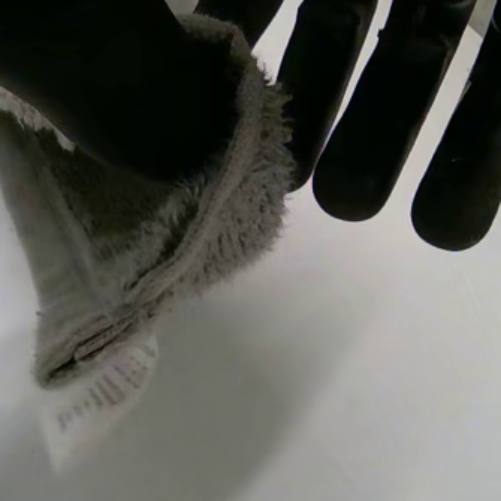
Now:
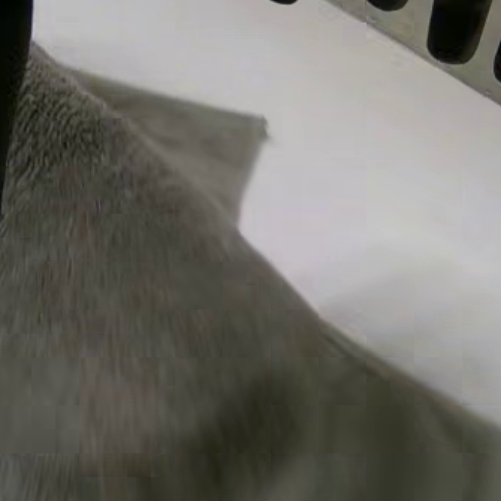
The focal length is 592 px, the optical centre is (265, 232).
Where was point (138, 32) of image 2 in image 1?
out of view
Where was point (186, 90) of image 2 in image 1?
out of view
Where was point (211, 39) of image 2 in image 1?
out of view
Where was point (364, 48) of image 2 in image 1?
out of view
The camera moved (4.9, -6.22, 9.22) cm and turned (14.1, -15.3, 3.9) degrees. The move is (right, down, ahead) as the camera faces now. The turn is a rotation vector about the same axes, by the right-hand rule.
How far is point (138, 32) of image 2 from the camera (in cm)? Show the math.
Match in image 1: out of view, so can't triangulate
Depth ≈ 55.9 cm
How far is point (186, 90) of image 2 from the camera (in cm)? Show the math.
Match in image 1: out of view, so can't triangulate
Depth ≈ 48.2 cm
